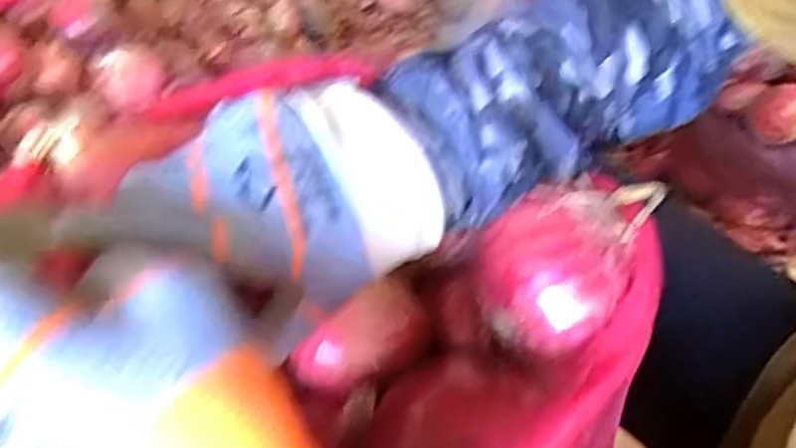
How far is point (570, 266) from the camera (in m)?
0.307
